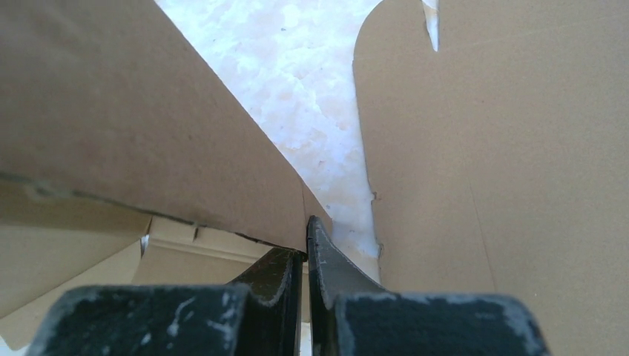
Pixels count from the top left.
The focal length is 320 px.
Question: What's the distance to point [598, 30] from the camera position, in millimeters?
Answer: Its depth is about 206 millimeters.

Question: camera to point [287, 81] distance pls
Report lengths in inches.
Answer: 9.9 inches, roughly.

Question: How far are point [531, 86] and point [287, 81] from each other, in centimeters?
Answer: Straight line: 16.8 centimeters.

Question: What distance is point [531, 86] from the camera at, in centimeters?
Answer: 20.4 centimeters or so.

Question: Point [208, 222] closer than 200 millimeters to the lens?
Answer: yes

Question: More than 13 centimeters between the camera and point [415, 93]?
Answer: yes

